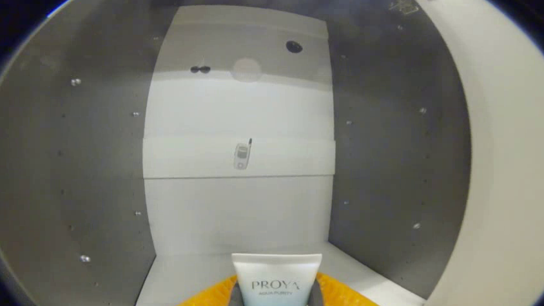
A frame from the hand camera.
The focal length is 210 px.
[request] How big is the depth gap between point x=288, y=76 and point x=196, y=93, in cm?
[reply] 5.7 centimetres
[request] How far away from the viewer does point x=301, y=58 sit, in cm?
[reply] 42.1 centimetres
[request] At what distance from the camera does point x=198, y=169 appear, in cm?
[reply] 34.3 centimetres
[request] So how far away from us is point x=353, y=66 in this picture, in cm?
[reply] 35.3 centimetres
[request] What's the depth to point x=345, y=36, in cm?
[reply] 36.5 centimetres
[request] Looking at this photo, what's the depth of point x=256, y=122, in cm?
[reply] 38.1 centimetres
